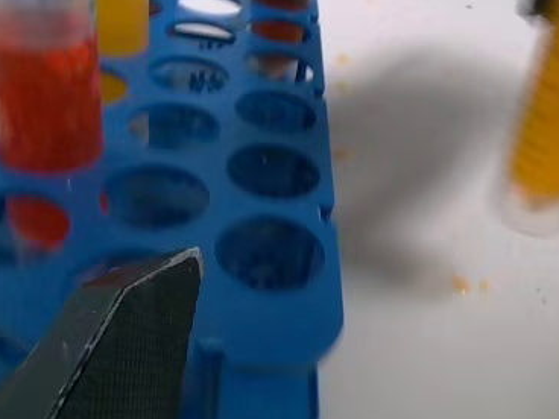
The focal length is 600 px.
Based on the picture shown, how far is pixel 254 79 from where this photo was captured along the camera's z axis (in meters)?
0.223

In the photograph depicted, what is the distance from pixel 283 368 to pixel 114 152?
8.5 centimetres

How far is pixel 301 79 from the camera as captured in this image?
9.80 inches

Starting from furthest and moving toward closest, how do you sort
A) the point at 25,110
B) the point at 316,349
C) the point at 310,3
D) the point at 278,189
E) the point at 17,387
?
the point at 310,3
the point at 278,189
the point at 25,110
the point at 316,349
the point at 17,387

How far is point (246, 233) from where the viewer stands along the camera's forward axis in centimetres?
16.7

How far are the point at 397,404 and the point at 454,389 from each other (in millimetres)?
21

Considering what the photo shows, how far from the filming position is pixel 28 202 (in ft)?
0.540

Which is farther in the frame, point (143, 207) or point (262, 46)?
point (262, 46)

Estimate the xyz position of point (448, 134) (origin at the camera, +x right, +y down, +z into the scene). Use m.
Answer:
(0.087, -0.039, 0.301)

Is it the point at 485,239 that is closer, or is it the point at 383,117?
the point at 485,239

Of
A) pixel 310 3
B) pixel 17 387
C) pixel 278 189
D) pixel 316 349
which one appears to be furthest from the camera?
pixel 310 3

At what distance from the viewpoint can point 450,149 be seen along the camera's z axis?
290 millimetres

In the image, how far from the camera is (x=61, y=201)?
0.159 metres

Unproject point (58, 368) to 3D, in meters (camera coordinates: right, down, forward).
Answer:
(-0.023, 0.017, 0.065)

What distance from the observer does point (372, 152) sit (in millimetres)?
279

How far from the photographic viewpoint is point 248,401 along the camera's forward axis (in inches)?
6.52

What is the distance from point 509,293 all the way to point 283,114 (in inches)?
4.22

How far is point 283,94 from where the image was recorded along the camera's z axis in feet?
0.719

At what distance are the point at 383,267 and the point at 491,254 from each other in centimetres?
4.9

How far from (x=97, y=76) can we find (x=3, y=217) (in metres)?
0.046

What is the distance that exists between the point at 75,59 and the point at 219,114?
0.057 metres

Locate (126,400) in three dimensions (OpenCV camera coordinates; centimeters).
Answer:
(-1.8, 2.3, 7.4)

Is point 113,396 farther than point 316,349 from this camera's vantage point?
No
